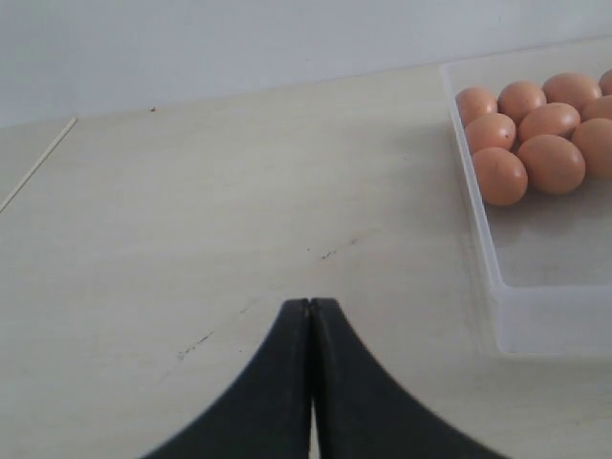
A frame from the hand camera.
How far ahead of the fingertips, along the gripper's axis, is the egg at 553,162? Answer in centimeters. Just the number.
24
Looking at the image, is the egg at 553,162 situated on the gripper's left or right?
right
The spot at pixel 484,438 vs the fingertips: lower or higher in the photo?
lower
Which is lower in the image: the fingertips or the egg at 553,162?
the fingertips
